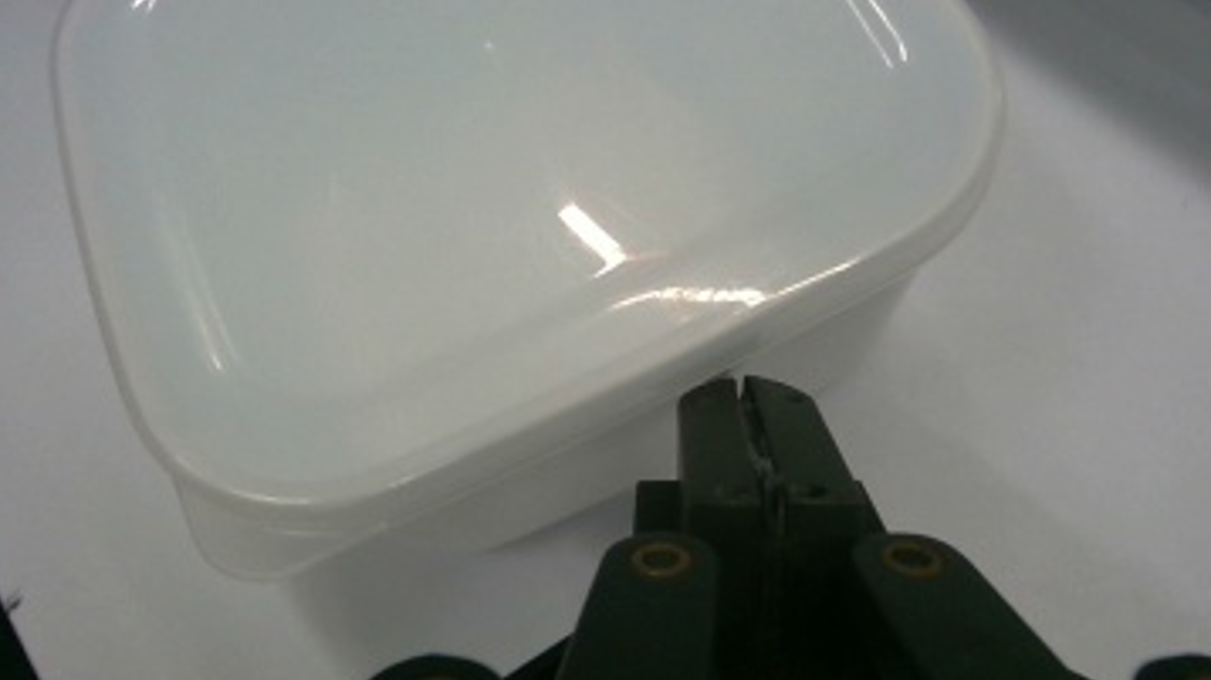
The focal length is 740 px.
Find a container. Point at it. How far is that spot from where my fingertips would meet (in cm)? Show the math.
Where the fingertips would meet: pixel (736, 441), depth ~ 11.2 cm
Container: pixel (505, 248), depth ~ 16.3 cm
Forward = object depth - fingertip depth = 16.3 - 11.2 = 5.1 cm
Right of the fingertips ~ -4.7 cm
Down from the fingertips ~ -4.0 cm
Distance = sqrt(forward**2 + right**2 + down**2) = sqrt(5.1**2 + (-4.7)**2 + (-4.0)**2) = 8.0 cm
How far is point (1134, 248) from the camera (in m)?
0.16
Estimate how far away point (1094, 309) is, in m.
0.16
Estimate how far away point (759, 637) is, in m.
0.08
